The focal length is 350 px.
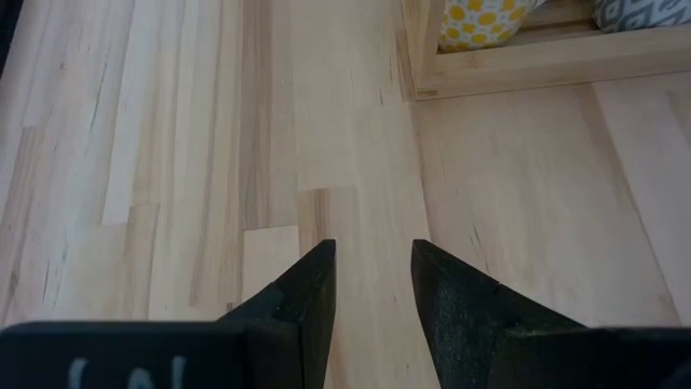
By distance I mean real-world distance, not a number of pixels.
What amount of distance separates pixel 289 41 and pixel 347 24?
0.177ft

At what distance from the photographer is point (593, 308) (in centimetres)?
21.7

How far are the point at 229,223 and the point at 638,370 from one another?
258mm

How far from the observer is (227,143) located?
28.8 cm

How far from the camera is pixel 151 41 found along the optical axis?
13.22 inches

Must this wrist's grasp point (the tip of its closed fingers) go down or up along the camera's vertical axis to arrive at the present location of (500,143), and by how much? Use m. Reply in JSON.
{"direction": "up", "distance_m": 0.060}

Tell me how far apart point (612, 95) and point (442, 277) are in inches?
10.62

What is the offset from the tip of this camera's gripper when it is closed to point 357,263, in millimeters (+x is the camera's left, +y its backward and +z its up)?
(3, -134, -26)

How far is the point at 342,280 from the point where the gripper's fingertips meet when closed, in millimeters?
138

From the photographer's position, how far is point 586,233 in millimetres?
232

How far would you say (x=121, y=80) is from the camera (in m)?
0.324

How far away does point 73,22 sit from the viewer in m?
0.358

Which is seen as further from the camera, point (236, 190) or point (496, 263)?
point (236, 190)

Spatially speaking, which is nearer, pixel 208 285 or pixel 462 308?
pixel 462 308

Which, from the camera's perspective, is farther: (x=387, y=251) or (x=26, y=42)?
(x=26, y=42)

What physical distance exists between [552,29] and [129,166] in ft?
1.210

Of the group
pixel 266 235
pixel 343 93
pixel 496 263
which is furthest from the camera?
pixel 343 93

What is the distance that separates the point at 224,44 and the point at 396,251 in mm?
247

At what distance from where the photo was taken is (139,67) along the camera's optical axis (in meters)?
0.326

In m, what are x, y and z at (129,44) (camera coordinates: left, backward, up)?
(0.214, -0.338, 0.150)

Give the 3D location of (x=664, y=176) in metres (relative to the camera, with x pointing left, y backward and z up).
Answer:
(-0.217, -0.238, 0.015)

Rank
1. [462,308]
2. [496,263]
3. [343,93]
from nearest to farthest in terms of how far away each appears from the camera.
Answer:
[462,308] < [496,263] < [343,93]

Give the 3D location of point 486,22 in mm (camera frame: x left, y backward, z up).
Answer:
(-91, -228, 115)

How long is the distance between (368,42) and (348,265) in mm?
193

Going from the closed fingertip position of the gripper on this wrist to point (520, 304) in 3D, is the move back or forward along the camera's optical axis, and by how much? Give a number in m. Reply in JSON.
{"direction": "back", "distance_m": 0.044}

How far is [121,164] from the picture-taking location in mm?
293

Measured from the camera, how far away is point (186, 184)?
0.280 metres
